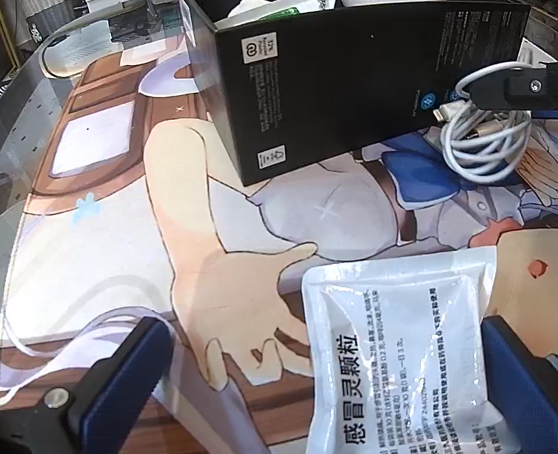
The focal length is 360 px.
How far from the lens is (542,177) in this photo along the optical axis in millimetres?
154

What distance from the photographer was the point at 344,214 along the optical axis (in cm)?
15.1

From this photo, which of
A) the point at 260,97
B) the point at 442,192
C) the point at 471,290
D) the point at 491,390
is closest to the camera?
the point at 491,390

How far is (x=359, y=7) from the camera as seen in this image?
0.374 feet

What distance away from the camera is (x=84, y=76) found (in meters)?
0.28

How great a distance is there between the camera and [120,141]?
201mm

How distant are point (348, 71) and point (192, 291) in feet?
0.35

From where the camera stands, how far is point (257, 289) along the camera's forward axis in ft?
0.43

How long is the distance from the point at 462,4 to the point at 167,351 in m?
0.19

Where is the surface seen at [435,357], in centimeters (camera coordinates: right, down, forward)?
(4.7, 4.1, 9.9)

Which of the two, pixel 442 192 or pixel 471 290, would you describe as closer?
pixel 471 290

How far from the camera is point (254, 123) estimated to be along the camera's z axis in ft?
0.46

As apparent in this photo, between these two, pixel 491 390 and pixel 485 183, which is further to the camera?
pixel 485 183

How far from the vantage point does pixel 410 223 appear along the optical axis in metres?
0.14

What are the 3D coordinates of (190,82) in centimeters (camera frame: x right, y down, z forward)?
(-6.5, -10.2, 23.9)

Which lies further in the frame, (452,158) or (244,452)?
(452,158)

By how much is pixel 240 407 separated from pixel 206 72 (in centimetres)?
13.9

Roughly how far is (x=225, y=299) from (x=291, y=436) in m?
0.06

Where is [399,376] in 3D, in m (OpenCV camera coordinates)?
(0.035, 0.046, 0.099)

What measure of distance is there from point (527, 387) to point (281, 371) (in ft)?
0.25

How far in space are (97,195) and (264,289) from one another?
108 mm

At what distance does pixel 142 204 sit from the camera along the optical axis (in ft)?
0.54

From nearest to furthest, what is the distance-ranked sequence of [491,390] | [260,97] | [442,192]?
1. [491,390]
2. [260,97]
3. [442,192]
